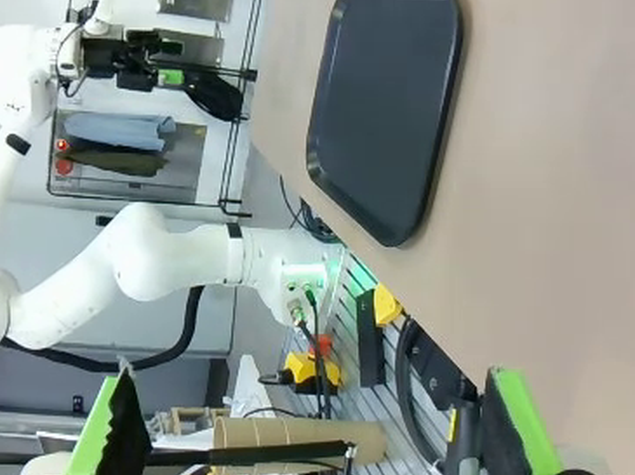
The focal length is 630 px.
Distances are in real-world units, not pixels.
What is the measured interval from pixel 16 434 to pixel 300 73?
133.66 inches

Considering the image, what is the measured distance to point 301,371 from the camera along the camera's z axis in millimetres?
1076

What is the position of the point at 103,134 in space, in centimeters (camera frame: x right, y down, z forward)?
(-143.3, -68.2, 403.0)

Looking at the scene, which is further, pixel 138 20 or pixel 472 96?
pixel 138 20

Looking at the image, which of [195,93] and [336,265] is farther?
[195,93]

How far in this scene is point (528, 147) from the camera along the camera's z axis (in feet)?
1.482

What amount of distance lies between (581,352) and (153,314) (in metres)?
4.760

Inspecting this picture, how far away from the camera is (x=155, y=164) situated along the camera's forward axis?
4139 millimetres

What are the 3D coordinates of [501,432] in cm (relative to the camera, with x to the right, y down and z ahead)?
(3.7, 4.0, 12.1)

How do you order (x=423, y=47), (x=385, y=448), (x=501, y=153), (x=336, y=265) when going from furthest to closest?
(x=336, y=265)
(x=385, y=448)
(x=423, y=47)
(x=501, y=153)

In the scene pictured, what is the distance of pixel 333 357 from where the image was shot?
1.103m

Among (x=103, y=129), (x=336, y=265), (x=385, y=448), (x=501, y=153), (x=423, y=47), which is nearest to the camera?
(x=501, y=153)

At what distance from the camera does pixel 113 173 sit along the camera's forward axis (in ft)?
13.888

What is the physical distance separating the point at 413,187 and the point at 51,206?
4150 mm

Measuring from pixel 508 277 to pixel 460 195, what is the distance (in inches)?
3.91

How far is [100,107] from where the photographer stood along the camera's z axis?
4140mm

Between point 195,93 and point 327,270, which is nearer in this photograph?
point 327,270

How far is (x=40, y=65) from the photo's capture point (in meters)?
0.891

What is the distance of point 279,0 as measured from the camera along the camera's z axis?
1.131m

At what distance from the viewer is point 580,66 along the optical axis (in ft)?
1.307

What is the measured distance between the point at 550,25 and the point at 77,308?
0.871 meters

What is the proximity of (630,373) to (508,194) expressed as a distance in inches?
6.96

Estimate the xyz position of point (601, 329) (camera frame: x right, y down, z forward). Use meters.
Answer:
(0.179, 0.059, 0.370)
